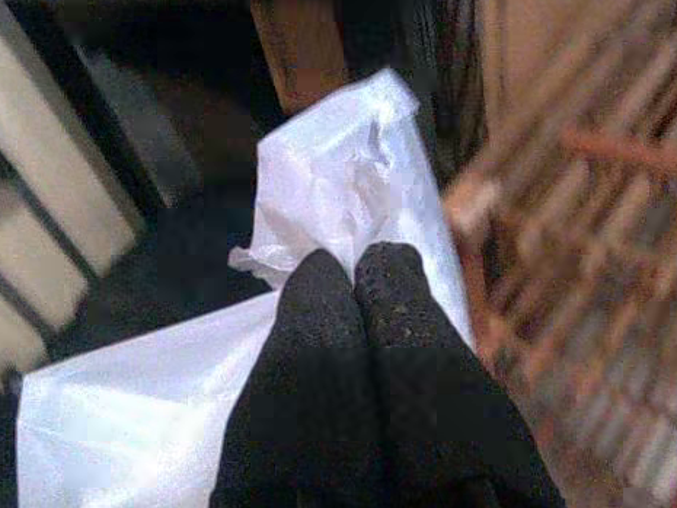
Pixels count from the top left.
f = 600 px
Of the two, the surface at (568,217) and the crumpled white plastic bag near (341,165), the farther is the surface at (568,217).
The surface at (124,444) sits 10.9 cm from the camera.
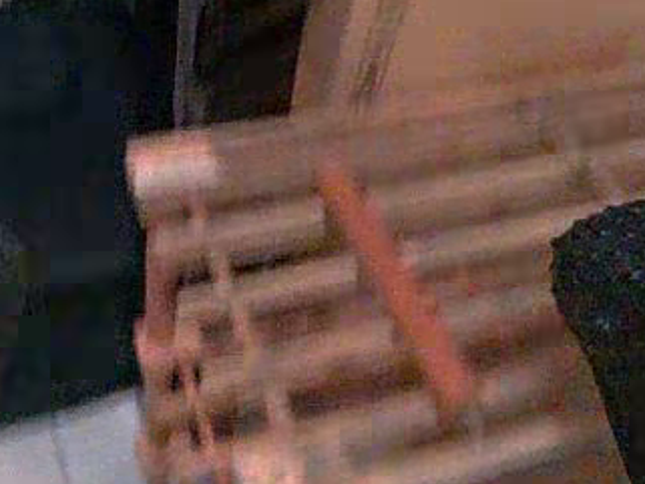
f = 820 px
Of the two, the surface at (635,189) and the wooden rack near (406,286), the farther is the surface at (635,189).
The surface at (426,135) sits 53.5 cm from the camera.
